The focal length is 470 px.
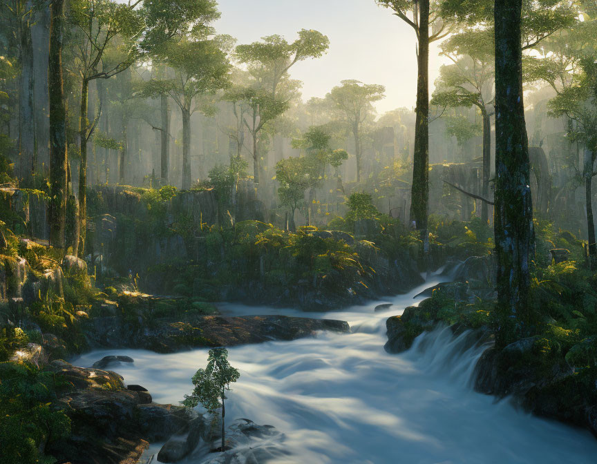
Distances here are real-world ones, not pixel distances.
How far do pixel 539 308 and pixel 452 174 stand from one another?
26.8 m

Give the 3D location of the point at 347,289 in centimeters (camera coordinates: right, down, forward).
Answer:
(184, 218, 1764)

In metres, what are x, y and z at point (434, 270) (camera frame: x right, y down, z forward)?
(6.08, 1.71, 20.86)

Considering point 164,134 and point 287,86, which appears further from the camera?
point 287,86

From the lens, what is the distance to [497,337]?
854cm

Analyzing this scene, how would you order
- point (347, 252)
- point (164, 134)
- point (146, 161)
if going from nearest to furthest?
point (347, 252) < point (164, 134) < point (146, 161)

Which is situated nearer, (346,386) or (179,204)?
(346,386)

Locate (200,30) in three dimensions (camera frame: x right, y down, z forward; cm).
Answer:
(-573, -1185, 2742)

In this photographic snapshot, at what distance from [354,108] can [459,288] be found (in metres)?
37.5

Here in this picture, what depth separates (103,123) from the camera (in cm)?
4281

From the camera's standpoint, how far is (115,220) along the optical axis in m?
20.6

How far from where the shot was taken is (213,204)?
81.8 ft

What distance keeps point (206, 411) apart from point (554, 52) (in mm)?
37600

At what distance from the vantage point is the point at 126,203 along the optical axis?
22.3 m

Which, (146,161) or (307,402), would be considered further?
(146,161)

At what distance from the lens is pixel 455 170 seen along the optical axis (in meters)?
35.0

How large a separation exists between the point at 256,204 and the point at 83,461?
22.5 m

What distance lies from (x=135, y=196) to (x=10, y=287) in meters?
13.3

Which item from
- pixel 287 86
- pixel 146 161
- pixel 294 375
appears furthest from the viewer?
pixel 146 161

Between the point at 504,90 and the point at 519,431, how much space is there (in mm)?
5783

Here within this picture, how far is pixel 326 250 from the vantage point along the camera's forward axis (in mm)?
18531

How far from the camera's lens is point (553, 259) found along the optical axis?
526 inches

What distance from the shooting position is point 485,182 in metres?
25.3
